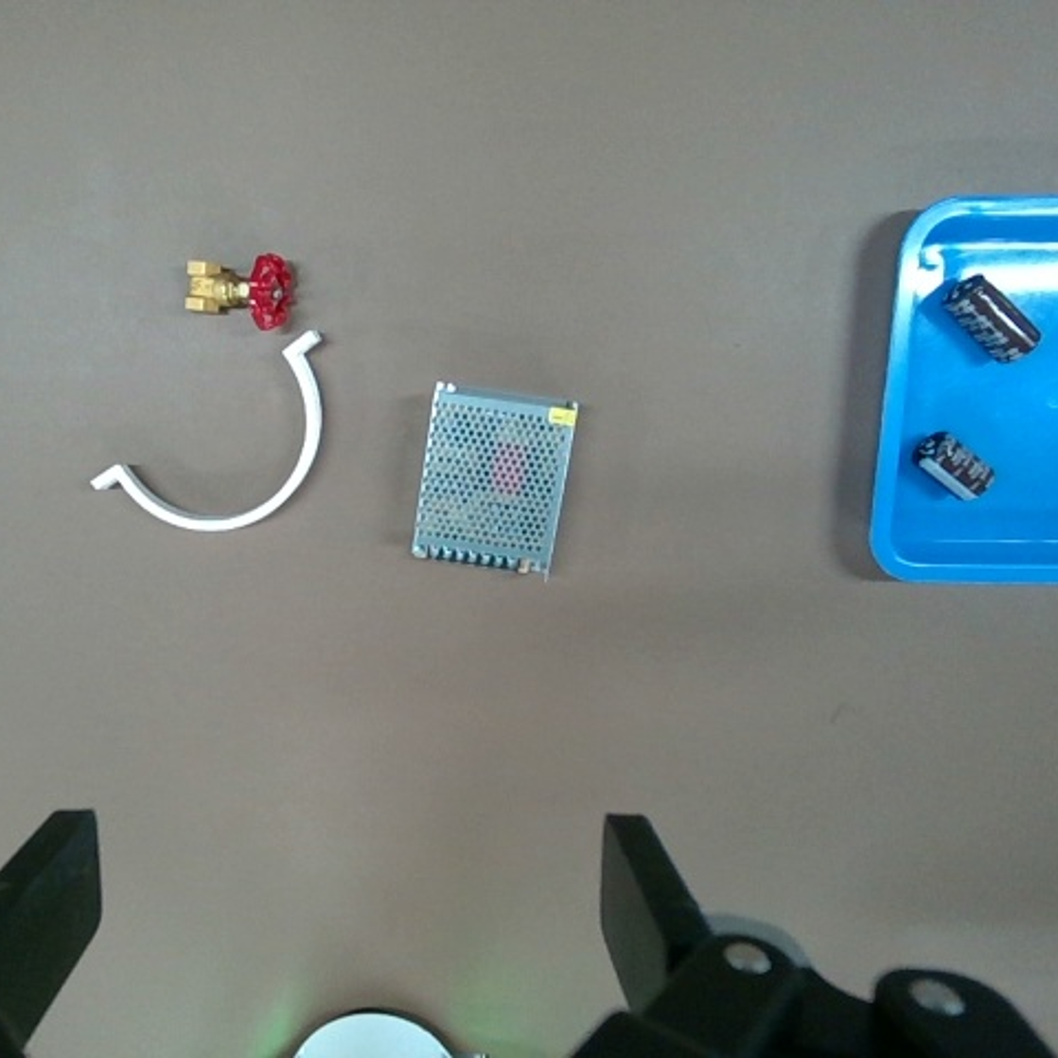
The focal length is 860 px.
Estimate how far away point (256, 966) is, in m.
0.723
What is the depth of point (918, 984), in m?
0.099
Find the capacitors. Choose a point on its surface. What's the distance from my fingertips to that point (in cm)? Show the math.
Where the fingertips would meet: pixel (350, 861), depth ~ 16.4 cm
Capacitors: pixel (992, 316), depth ~ 57.7 cm
Ahead = object depth - fingertip depth = 57.7 - 16.4 = 41.3 cm
Right of the fingertips ~ 41.2 cm
Down from the fingertips ~ -21.4 cm
Distance = sqrt(ahead**2 + right**2 + down**2) = sqrt(41.3**2 + 41.2**2 + (-21.4)**2) = 62.1 cm
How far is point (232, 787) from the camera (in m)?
0.692
